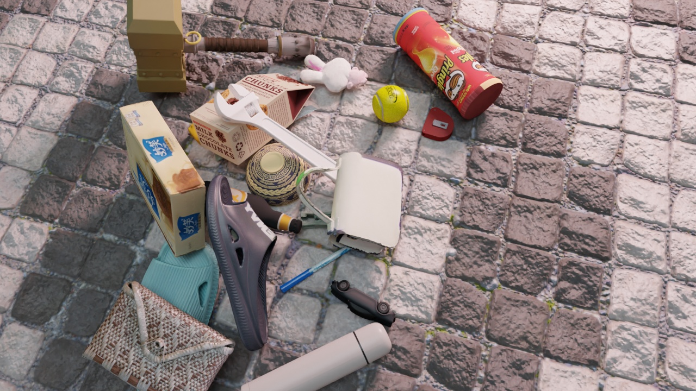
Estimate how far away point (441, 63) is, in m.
0.862
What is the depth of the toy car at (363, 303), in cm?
76.5
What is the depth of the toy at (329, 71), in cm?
93.8
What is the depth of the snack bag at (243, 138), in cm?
87.9
